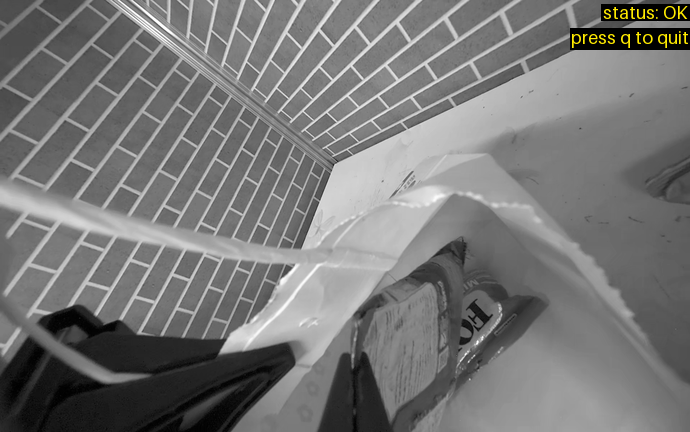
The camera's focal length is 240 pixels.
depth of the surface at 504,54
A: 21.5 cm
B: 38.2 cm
B

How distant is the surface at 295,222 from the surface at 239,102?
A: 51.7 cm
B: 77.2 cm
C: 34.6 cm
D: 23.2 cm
C

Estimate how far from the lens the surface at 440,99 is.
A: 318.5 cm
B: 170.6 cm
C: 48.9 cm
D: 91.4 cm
C

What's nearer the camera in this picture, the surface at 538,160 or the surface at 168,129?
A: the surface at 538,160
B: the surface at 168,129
A

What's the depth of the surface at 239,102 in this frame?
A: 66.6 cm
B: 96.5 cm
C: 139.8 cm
A

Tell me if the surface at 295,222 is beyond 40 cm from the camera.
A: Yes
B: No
A

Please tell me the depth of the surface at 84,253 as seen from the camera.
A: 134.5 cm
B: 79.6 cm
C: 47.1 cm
C

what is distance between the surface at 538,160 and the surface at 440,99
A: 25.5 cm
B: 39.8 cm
A

